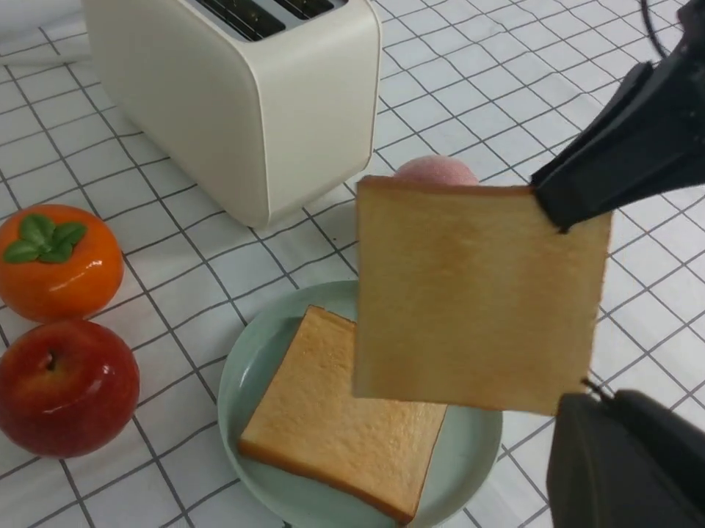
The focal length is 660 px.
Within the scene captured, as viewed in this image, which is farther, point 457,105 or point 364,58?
point 457,105

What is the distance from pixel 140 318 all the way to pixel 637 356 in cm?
37.0

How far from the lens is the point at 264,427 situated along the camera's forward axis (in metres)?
0.38

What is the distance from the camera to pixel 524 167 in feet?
2.04

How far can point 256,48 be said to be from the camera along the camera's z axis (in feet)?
1.30

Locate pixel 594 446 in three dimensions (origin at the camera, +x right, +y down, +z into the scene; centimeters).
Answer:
(3.5, 2.6, 9.6)

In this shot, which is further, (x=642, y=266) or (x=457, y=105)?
(x=457, y=105)

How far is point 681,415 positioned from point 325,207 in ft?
1.01

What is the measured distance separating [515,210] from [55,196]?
38.8cm

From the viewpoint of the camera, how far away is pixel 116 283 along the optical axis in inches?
17.57

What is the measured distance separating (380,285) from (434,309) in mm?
28

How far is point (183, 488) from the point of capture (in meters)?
0.40

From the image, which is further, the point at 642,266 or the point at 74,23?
the point at 74,23

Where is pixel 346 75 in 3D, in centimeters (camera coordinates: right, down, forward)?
(-0.4, -12.6, 44.4)

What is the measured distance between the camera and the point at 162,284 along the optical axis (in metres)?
0.48

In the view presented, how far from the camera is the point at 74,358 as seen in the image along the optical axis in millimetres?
366

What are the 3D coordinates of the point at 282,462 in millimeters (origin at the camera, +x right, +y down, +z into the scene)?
(-40, 113, 375)

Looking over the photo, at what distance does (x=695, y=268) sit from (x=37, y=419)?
51.6 centimetres

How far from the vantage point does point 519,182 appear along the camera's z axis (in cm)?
60.9

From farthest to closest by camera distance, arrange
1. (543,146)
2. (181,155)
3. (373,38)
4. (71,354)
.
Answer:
(543,146) > (181,155) > (373,38) > (71,354)

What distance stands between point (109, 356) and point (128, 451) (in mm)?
70

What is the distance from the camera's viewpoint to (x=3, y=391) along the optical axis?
355mm

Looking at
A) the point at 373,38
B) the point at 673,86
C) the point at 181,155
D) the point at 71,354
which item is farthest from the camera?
the point at 181,155
